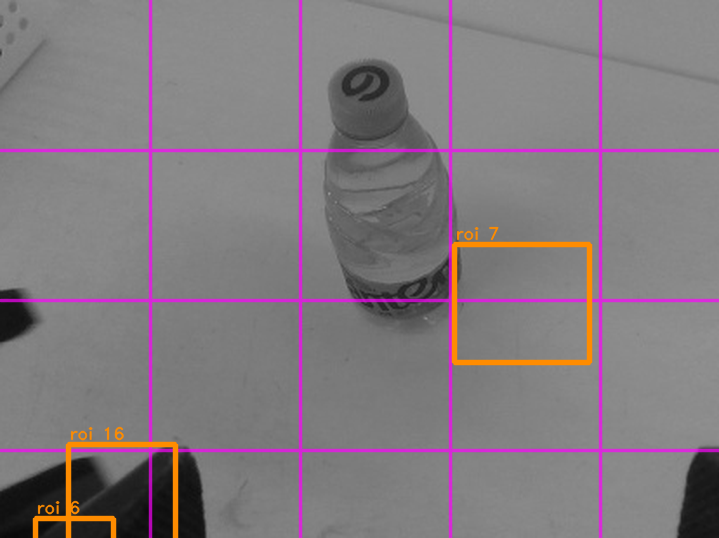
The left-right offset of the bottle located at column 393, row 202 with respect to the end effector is 8 millimeters left.
